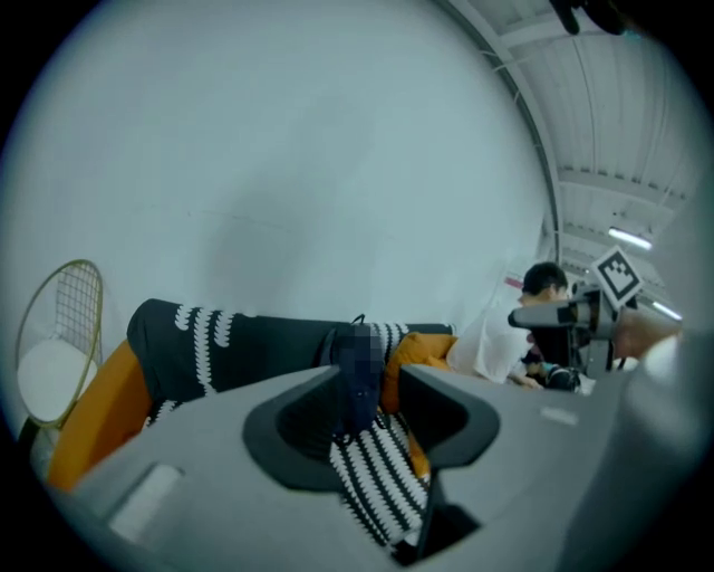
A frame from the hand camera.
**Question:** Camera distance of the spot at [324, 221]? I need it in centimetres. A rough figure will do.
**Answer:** About 57 centimetres.

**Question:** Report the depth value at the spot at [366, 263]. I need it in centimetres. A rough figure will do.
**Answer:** The depth is 70 centimetres.

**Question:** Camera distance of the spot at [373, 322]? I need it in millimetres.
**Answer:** I'd say 807 millimetres.

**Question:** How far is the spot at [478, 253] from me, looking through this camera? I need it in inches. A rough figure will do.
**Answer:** Roughly 41 inches from the viewpoint.

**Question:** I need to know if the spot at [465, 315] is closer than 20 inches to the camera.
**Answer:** no

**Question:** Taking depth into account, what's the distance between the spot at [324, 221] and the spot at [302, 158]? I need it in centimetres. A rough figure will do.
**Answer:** I get 23 centimetres.

